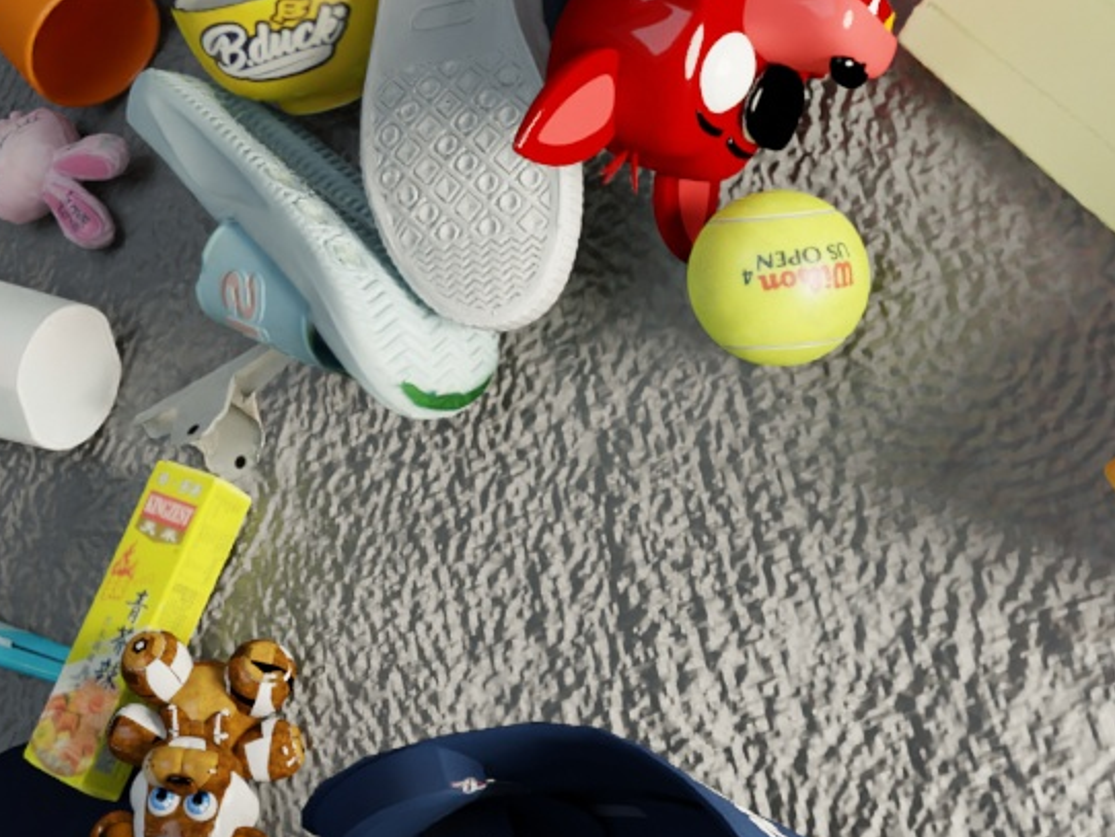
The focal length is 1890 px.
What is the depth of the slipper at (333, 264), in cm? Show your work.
Edges: (135, 80), (482, 396)
Actual size across the view ≈ 20.6 cm
Size in pixels = √((482 - 135)² + (396 - 80)²) = 469 px
Depth = focal length × actual size / size in pixels = 1890 × 20.6 / 469 = 83.0 cm
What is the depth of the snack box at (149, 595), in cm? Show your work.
Edges: (209, 473), (67, 784)
Actual size across the view ≈ 15.4 cm
Size in pixels = √((209 - 67)² + (784 - 473)²) = 342 px
Depth = focal length × actual size / size in pixels = 1890 × 15.4 / 342 = 85.1 cm
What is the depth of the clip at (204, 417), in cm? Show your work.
Edges: (133, 420), (256, 488)
Actual size across the view ≈ 6.6 cm
Size in pixels = √((256 - 133)² + (488 - 420)²) = 141 px
Depth = focal length × actual size / size in pixels = 1890 × 6.6 / 141 = 88.5 cm
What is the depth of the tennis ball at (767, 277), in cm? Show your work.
Edges: (686, 277), (871, 277)
Actual size across the view ≈ 6.8 cm
Size in pixels = 871 - 686 = 185 px
Depth = focal length × actual size / size in pixels = 1890 × 6.8 / 185 = 69.5 cm
